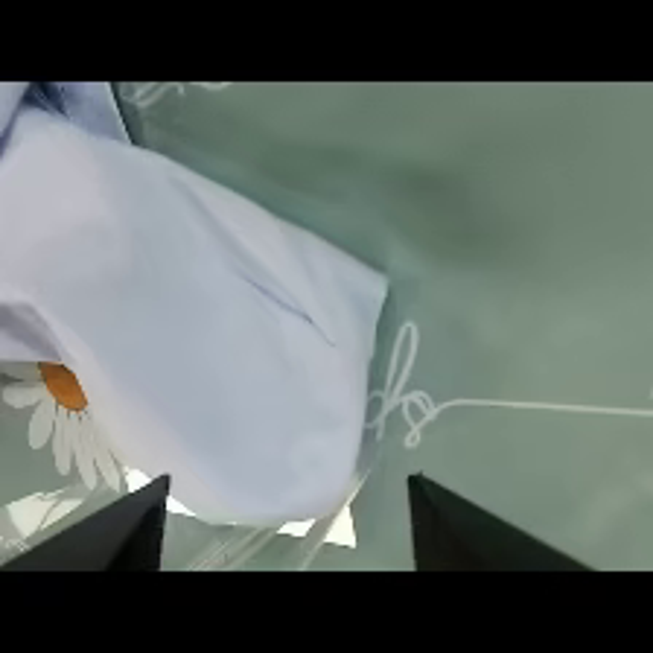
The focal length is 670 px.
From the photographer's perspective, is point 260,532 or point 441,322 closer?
point 441,322

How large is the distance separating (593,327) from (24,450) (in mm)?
303

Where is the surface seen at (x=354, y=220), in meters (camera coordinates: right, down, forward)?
(0.023, -0.047, 0.219)

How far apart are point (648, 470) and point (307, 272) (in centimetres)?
11.8

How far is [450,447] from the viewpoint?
22.2 cm

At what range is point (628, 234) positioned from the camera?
17.8 cm

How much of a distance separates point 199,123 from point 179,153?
1.5cm

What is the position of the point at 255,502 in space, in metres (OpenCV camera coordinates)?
(-0.010, 0.049, 0.234)

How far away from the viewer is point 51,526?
0.385m

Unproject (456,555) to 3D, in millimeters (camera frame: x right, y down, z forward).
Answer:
(41, 46, 160)

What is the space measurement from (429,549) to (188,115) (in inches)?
6.74

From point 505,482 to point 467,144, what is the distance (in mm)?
106

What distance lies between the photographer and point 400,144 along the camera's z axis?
0.672 feet

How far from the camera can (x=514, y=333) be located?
20.1 centimetres

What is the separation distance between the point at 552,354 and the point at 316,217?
8.8cm

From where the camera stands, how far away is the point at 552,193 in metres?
0.185

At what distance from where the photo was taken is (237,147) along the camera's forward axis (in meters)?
0.236

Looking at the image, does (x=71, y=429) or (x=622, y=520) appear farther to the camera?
(x=71, y=429)

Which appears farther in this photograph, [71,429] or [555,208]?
[71,429]

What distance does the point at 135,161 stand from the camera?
0.240 meters

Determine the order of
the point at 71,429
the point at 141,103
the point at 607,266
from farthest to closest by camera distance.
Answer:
1. the point at 71,429
2. the point at 141,103
3. the point at 607,266

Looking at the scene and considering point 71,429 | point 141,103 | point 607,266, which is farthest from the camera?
point 71,429

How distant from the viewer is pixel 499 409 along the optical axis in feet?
0.687
